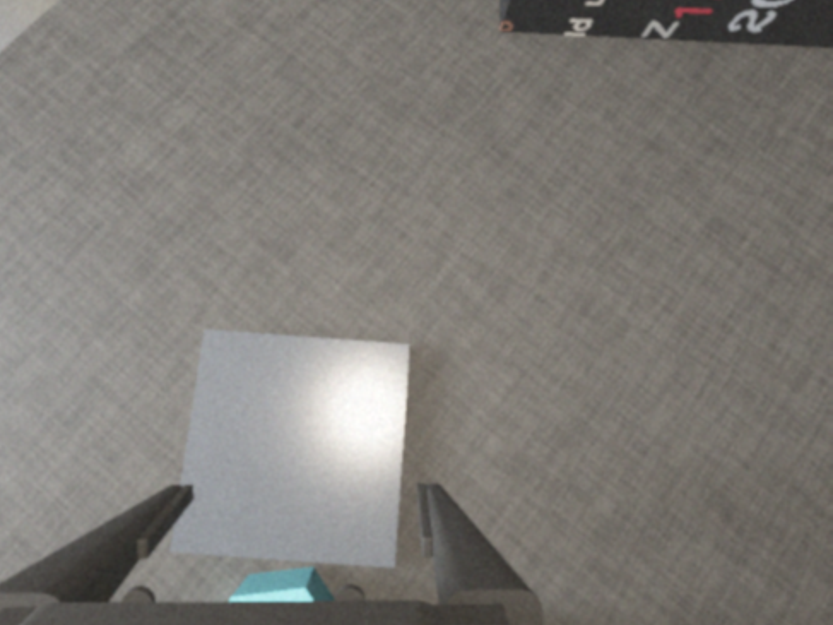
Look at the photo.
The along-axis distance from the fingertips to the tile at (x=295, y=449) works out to 3 cm.
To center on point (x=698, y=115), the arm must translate right.
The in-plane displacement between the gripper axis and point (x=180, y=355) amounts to 5 cm left and 3 cm up.
